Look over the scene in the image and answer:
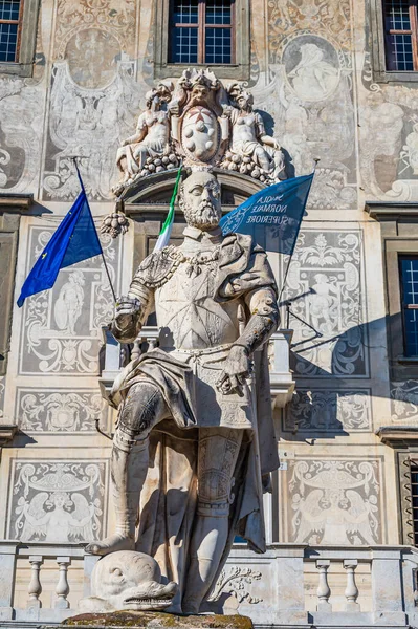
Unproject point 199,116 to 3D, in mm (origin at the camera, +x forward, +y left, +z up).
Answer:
(17297, 130, 2712)

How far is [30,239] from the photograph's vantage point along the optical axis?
17.1m

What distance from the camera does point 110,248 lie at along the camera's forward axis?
17.0 metres

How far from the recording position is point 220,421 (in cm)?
673

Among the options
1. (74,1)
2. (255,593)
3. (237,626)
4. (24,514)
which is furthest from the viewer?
(74,1)

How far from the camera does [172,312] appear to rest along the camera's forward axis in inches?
285

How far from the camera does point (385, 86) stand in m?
17.9

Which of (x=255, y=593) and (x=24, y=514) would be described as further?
(x=24, y=514)

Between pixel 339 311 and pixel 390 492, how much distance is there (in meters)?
2.52

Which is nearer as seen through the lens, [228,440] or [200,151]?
[228,440]

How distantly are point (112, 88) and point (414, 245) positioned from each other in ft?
15.7

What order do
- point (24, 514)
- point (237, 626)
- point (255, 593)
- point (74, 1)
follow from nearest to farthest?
point (237, 626) → point (255, 593) → point (24, 514) → point (74, 1)

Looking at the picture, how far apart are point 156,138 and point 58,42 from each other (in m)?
2.26

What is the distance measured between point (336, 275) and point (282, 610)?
18.7ft

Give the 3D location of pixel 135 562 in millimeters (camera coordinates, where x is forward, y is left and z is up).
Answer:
(6293, 366, -1238)

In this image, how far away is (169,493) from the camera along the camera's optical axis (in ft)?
22.4

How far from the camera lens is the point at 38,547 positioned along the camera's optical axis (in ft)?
42.3

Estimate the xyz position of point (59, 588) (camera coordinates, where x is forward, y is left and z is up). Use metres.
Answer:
(12.44, 1.48, -2.71)

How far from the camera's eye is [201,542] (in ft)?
22.1

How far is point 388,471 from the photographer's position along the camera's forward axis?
16.0m

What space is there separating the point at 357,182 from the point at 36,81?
477cm

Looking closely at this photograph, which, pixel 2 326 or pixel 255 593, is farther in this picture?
pixel 2 326

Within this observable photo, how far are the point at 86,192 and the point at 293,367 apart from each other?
12.3 feet
